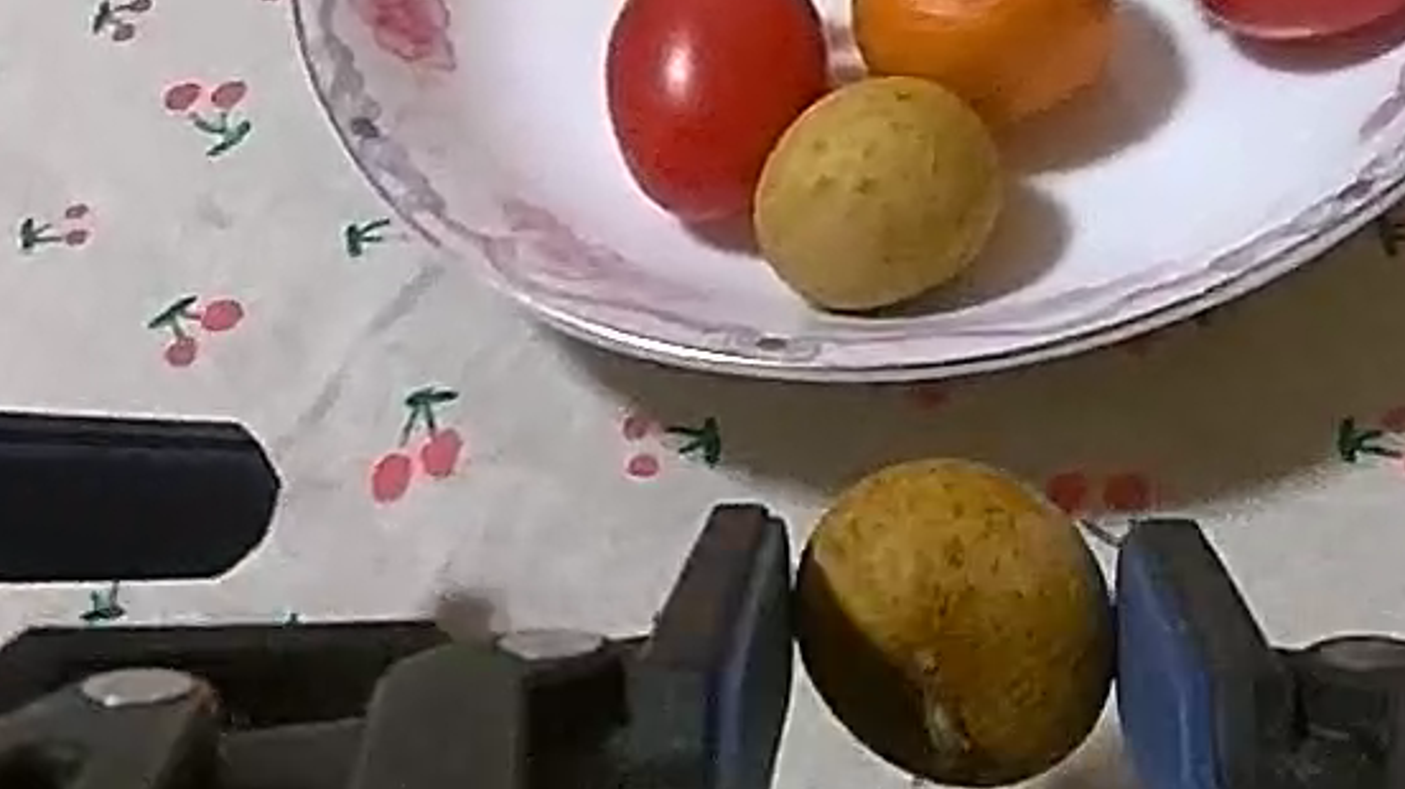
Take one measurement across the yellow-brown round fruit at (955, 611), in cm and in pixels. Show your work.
Physical size ≈ 2.5 cm
Opposite edges: (955, 461), (955, 785)
Size in the image = 785 - 461 = 324 px
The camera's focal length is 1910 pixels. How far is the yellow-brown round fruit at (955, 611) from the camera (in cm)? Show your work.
Depth = focal length · physical size / size in the image = 1910 · 2.5 / 324 = 14.7 cm
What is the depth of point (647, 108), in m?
0.248
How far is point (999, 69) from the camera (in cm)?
24.4
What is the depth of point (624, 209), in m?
0.259
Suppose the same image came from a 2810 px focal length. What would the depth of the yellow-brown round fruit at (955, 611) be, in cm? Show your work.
Depth = focal length · physical size / size in the image = 2810 · 2.5 / 324 = 21.7 cm
